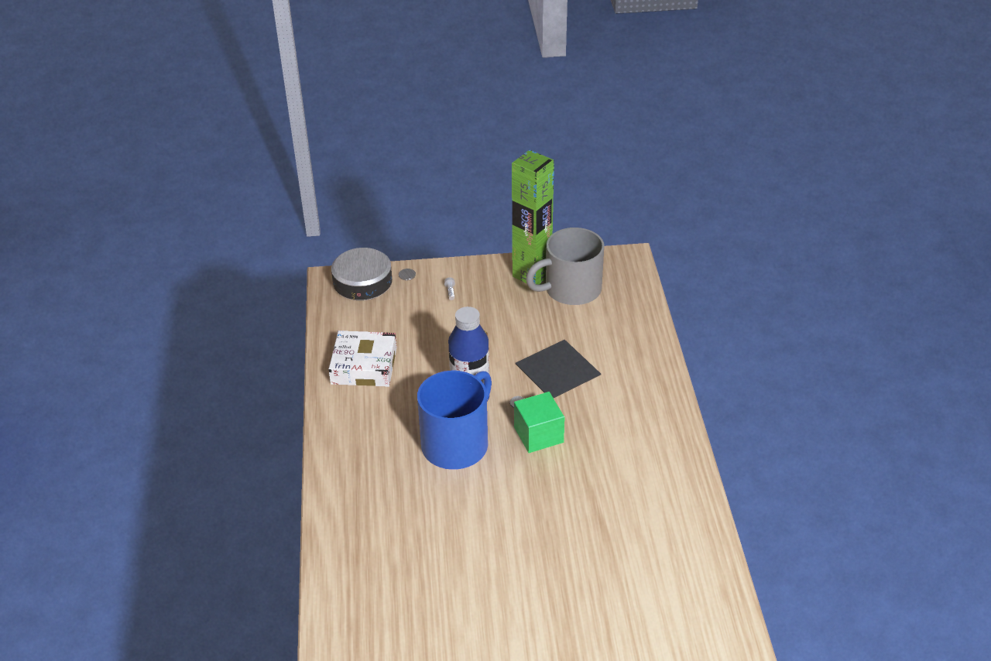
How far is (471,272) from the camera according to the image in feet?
5.91

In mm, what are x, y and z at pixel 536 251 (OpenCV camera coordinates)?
(58, -111, 1731)

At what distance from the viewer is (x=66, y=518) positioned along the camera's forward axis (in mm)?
2601

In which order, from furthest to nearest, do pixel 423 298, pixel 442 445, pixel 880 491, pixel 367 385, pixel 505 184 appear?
pixel 505 184 → pixel 880 491 → pixel 423 298 → pixel 367 385 → pixel 442 445

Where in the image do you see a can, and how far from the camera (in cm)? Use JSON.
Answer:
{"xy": [361, 274], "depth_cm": 174.7}

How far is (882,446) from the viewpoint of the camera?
2720mm

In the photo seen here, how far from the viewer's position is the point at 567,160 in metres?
3.55

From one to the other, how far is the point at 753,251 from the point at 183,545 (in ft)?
5.30

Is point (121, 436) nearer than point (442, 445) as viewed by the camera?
No

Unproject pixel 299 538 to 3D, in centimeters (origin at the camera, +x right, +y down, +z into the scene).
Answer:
(-40.4, 42.8, 255.3)

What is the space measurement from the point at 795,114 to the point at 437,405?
8.161 ft

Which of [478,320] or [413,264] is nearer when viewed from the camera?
[478,320]

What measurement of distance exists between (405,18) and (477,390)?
291.3cm

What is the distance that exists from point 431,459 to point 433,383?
93 mm

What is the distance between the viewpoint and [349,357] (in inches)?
64.13

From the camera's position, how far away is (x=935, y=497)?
2.61 metres

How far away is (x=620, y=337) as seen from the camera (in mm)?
1693

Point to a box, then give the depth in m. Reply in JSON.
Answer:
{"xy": [531, 213], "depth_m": 1.691}

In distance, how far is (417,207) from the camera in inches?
133.64
